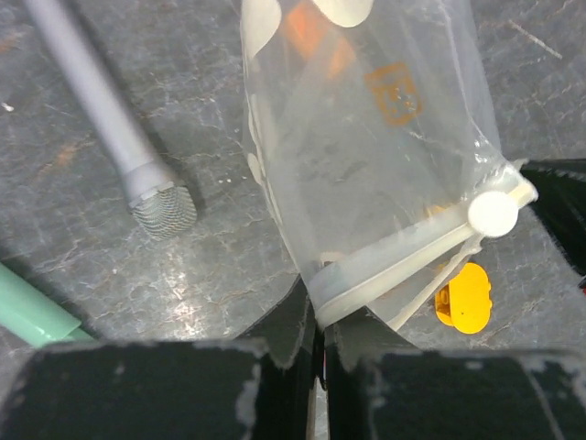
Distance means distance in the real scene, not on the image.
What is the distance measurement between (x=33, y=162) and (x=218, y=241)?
16.2 centimetres

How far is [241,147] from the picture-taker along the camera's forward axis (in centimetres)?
35.7

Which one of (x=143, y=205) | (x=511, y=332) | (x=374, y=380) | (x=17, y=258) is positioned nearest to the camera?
(x=374, y=380)

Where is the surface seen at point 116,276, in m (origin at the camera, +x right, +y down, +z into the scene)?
(-0.147, 0.047, 0.345)

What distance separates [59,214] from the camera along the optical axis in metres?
0.342

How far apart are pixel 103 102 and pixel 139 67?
2.12 inches

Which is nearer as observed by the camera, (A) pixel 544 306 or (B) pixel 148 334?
(B) pixel 148 334

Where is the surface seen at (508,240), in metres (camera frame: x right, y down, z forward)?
(0.217, 0.021, 0.379)

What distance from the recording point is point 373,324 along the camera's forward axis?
0.086m

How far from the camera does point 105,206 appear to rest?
0.345 meters

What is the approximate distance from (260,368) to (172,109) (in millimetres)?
349

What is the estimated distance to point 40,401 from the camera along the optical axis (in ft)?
0.106

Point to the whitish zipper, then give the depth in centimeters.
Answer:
(399, 257), 7.6 centimeters

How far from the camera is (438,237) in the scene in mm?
74

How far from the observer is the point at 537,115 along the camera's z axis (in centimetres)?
38.4

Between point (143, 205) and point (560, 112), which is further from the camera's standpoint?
point (560, 112)

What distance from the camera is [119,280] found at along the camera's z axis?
1.131 feet

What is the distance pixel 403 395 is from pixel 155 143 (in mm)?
353
